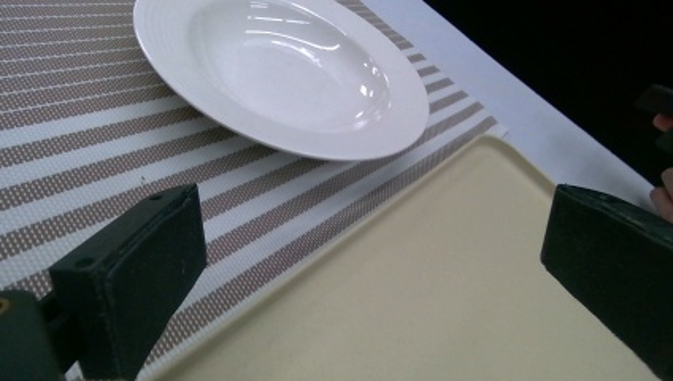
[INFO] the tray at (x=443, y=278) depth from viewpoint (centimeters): 21.3
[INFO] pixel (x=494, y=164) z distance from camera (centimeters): 31.6
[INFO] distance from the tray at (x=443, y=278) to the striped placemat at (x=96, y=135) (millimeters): 216
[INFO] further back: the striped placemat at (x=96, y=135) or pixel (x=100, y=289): striped placemat at (x=96, y=135)
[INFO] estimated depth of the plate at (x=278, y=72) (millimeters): 272
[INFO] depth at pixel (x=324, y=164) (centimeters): 23.7
